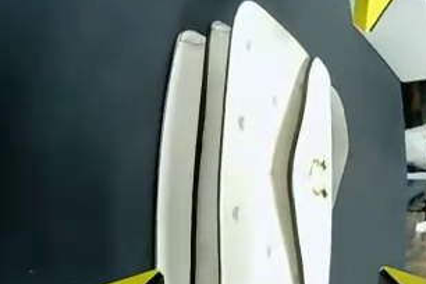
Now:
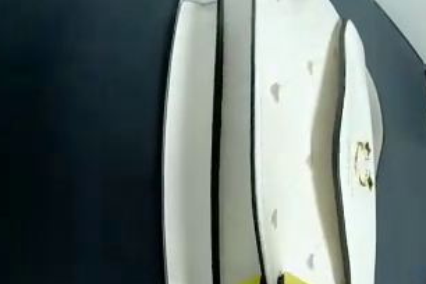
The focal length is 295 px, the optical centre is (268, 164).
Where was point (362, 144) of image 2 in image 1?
[318, 161]
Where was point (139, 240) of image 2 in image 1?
[141, 231]
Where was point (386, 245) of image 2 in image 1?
[351, 249]
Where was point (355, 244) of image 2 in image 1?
[311, 241]
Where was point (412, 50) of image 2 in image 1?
[389, 69]
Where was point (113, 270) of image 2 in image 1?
[120, 255]
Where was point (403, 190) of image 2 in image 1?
[370, 199]
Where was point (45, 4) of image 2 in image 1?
[68, 40]
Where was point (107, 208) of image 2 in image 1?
[118, 206]
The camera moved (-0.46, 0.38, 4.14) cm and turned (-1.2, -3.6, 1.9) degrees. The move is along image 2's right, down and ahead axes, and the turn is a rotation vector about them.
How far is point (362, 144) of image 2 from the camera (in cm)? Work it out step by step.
Match in image 1: (318, 161)
Lens distortion: small
Without the rotation = (318, 161) rotated by (1.2, 3.6, -1.9) degrees = (337, 153)
Shift in x = 337 − 362 = -25 px
Pixels from centre = 337 − 268 = 69 px
Depth = (focal length × move right − pixels from centre × move ahead) ÷ shift = (295 × (-0.46) − 69 × 4.14) ÷ (-25) = (-135.7 − 285.66) ÷ (-25) = -421.36 ÷ (-25) = 16.9 cm
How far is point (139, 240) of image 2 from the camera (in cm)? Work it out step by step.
Match in image 1: (141, 231)
Lens distortion: too large to triangulate
Depth ≈ 12.4 cm
